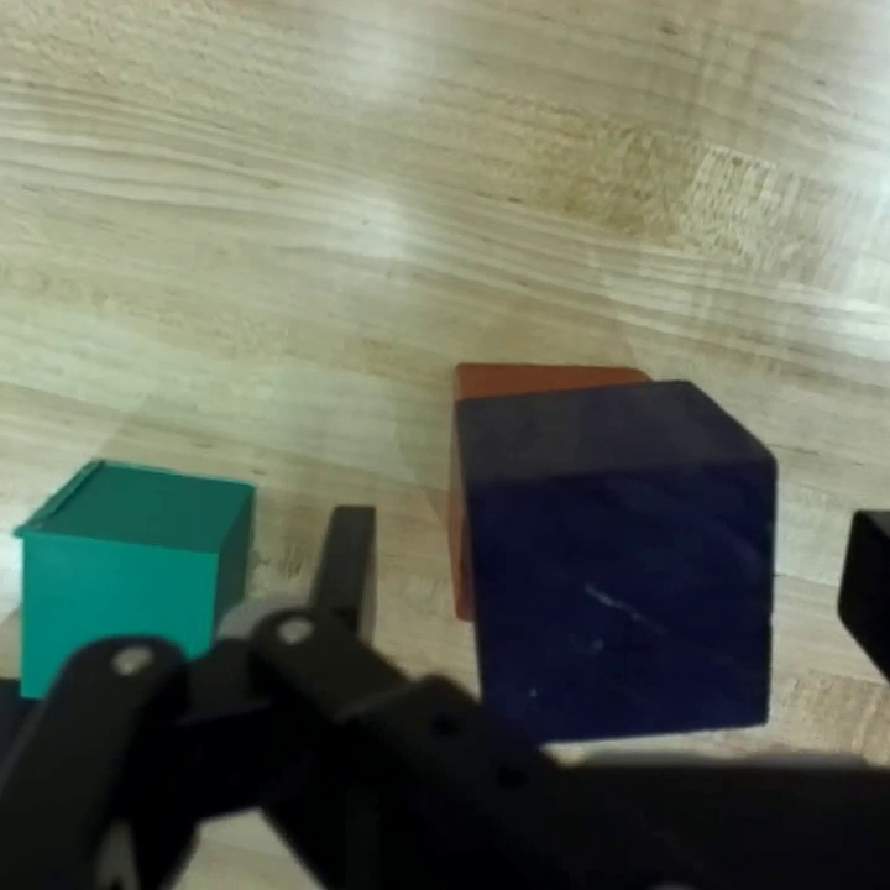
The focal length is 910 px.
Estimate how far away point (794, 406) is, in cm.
24.3
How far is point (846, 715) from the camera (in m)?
0.273
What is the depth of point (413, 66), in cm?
21.6
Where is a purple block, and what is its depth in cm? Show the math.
Location: (619, 581)
Edge pixels: (466, 565), (774, 556)
Apparent size = √((774 - 466)² + (565 - 556)²) = 308 px
True size ≈ 4.9 cm
Distance from the camera = focal length × true size / apparent size = 910 × 4.9 / 308 = 14.5 cm
